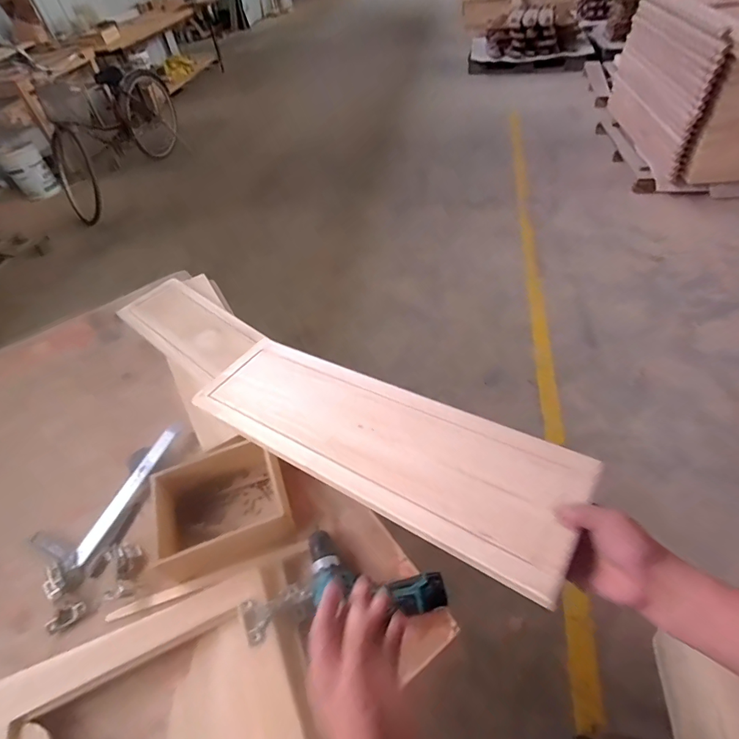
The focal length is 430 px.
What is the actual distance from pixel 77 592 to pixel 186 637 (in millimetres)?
228

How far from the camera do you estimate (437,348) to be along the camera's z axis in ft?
7.063

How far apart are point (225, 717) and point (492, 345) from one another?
171.4cm

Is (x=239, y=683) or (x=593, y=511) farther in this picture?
(x=239, y=683)

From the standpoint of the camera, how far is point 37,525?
0.829 metres

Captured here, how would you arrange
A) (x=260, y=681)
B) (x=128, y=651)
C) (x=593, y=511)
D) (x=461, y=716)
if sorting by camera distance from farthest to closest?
(x=461, y=716)
(x=128, y=651)
(x=260, y=681)
(x=593, y=511)

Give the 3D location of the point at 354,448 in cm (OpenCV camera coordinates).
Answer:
(-2.0, 10.5, 57.1)

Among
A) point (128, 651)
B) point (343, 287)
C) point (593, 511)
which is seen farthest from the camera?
point (343, 287)

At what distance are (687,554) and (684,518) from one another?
0.133m

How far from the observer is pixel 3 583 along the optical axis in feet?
2.507

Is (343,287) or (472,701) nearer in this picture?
(472,701)

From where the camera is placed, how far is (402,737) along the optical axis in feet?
1.121

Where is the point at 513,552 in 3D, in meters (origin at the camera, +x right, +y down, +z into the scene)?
(0.146, 0.186, 0.436)

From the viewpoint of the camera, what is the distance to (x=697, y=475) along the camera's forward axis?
155.8 centimetres

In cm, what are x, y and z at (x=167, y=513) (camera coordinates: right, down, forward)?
(-35.2, 25.2, 75.8)

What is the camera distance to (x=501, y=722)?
104.5 centimetres

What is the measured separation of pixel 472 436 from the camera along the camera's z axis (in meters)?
0.555

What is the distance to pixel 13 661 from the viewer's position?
678 millimetres

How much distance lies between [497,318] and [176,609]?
5.609 feet

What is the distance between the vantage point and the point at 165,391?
1008mm

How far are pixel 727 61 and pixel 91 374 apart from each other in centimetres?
290.3

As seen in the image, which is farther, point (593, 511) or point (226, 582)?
point (226, 582)

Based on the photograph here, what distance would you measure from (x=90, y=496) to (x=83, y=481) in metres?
0.042
